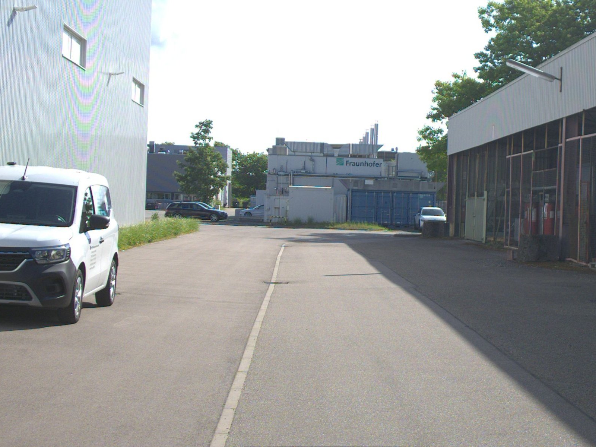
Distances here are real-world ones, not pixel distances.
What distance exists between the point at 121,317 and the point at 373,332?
10.5 ft

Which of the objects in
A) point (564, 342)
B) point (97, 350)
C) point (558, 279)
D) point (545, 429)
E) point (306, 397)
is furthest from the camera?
point (558, 279)

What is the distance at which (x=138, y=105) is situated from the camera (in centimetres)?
5316

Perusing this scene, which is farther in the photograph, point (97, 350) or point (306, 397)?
point (97, 350)

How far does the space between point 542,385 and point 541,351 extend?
2549mm

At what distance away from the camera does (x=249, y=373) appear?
38.0ft

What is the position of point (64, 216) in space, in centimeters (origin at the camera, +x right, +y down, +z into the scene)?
(-300, -9, 1643)

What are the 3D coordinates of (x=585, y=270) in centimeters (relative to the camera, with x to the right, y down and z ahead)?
(651, 107, 2876)

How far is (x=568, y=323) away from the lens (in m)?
16.2

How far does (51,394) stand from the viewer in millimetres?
9740

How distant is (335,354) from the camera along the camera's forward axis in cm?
1286

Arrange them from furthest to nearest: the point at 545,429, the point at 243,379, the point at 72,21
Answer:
the point at 72,21, the point at 243,379, the point at 545,429

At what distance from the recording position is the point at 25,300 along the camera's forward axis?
45.4 feet

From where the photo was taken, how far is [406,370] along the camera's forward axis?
11.7 meters

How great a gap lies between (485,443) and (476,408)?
139 cm

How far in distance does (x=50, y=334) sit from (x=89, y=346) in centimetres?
99

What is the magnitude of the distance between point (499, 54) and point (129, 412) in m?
58.0

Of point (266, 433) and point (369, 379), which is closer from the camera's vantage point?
point (266, 433)

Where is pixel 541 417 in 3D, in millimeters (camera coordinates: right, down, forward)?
(1737, 1371, 9089)

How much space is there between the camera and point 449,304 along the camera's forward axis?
747 inches

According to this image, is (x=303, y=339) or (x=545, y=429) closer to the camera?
(x=545, y=429)

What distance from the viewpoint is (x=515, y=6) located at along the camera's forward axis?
69.9 m

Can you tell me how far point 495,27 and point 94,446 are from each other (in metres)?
66.1
